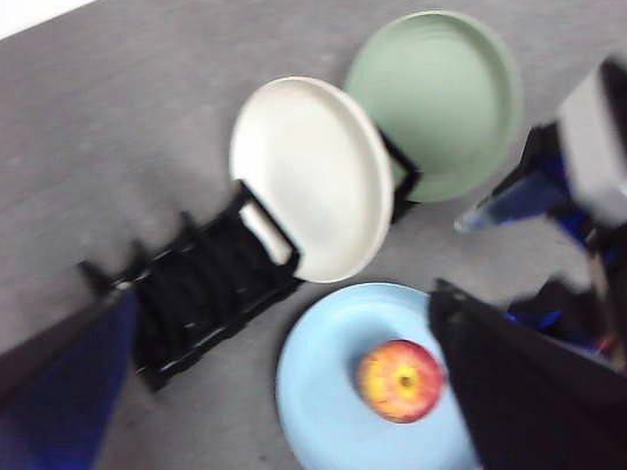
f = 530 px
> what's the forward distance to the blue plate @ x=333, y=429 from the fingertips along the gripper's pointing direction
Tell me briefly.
26.6 centimeters.
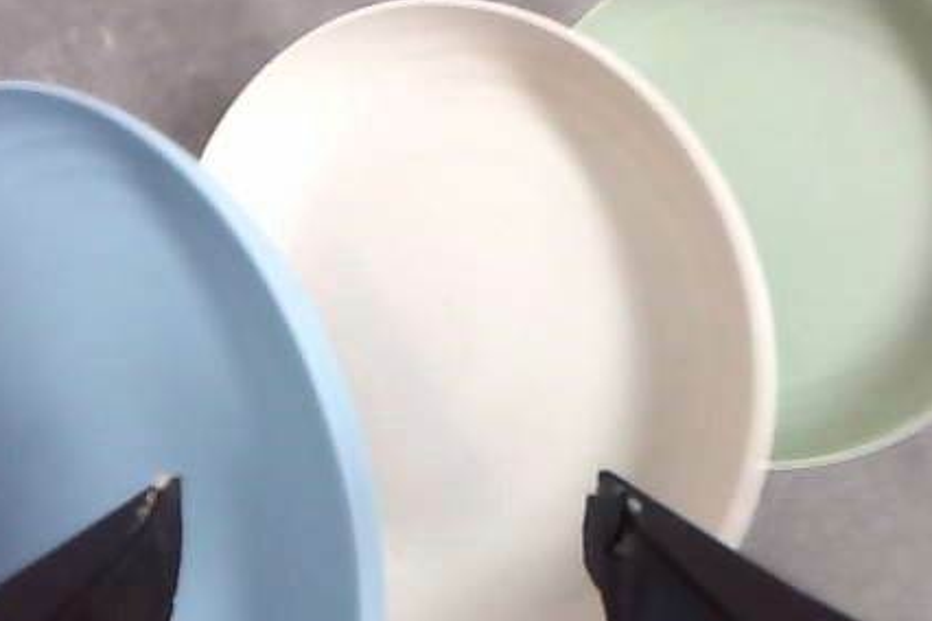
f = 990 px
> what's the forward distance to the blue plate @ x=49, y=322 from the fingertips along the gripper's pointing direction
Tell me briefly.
11.9 centimeters.
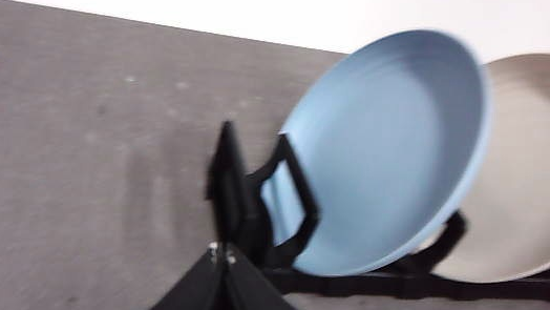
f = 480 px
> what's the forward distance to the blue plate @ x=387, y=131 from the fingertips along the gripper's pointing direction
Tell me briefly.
25.1 centimeters.
